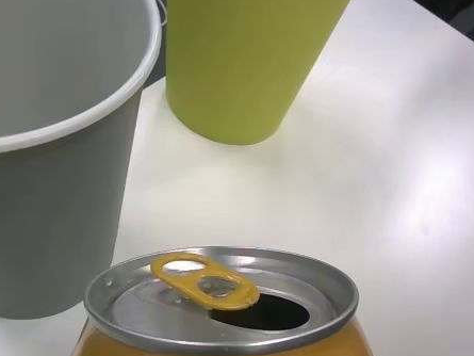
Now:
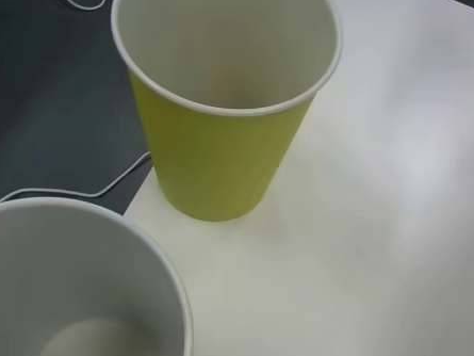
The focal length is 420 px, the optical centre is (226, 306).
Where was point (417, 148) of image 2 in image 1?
[434, 149]
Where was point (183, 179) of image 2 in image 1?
[193, 56]
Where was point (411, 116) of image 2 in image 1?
[434, 122]
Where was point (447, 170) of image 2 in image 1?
[462, 176]
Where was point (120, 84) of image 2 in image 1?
hidden
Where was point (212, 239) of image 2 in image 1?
[205, 156]
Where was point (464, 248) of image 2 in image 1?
[468, 249]
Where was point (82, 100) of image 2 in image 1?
hidden
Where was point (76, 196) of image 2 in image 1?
hidden
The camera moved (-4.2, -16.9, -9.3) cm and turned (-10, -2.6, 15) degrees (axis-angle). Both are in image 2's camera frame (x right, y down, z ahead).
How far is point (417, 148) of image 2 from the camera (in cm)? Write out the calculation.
In image 1: (434, 149)
Lens distortion: small
Without the rotation = (434, 149) rotated by (10, 2.6, -15) degrees = (416, -5)
Parallax in y = -5 - 148 = -153 px
Pixels from centre = -5 - 306 = -311 px
Depth = (focal length × move down - pixels from centre × move ahead) / parallax = (420 × (-16.9) - (-311) × (-9.3)) / (-153) = (-7098 - 2892.3) / (-153) = -9990.3 / (-153) = 65.3 cm
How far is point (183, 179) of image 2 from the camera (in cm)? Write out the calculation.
In image 1: (193, 56)
Lens distortion: small
Without the rotation = (193, 56) rotated by (10, 2.6, -15) degrees = (127, -35)
Parallax in y = -35 - 179 = -214 px
Pixels from centre = -35 - 306 = -341 px
Depth = (focal length × move down - pixels from centre × move ahead) / parallax = (420 × (-16.9) - (-341) × (-9.3)) / (-214) = (-7098 - 3171.3) / (-214) = -10269.3 / (-214) = 48.0 cm
